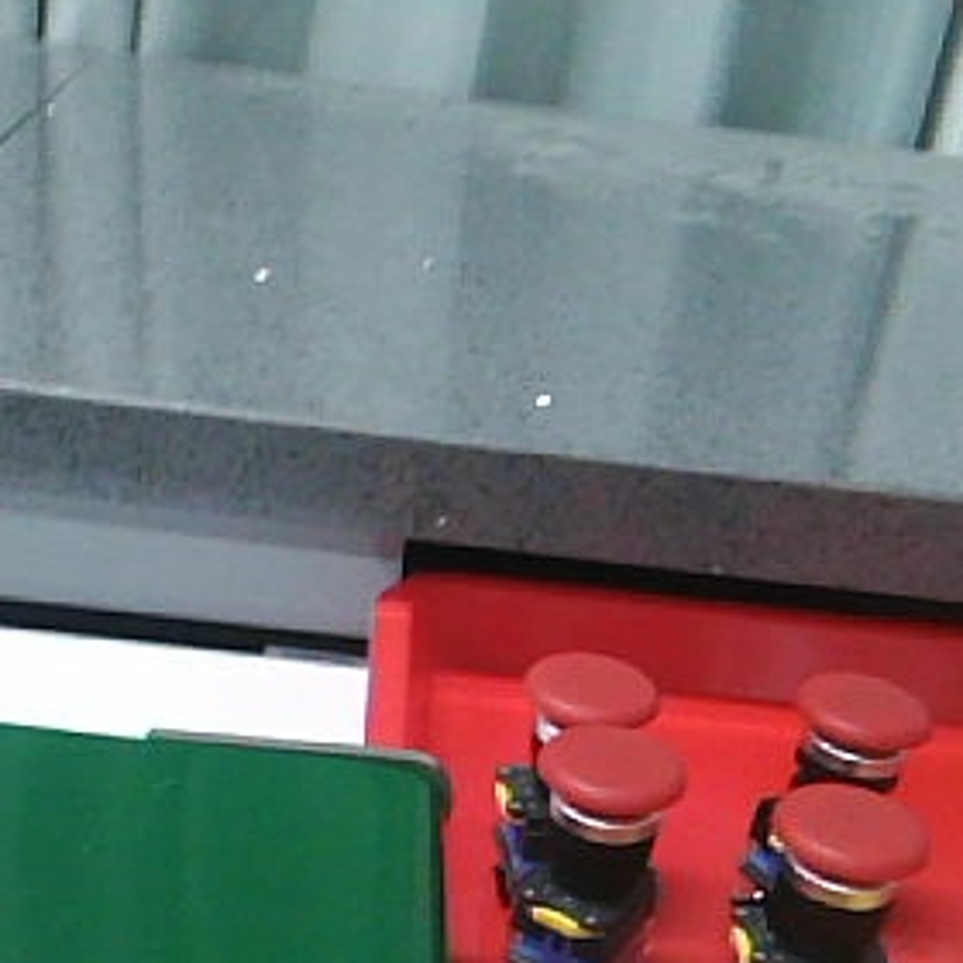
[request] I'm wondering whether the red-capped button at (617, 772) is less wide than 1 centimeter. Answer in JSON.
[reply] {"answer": false}
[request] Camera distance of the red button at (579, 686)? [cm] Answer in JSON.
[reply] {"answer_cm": 46.6}
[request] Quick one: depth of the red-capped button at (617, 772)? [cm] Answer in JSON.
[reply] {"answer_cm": 42.8}
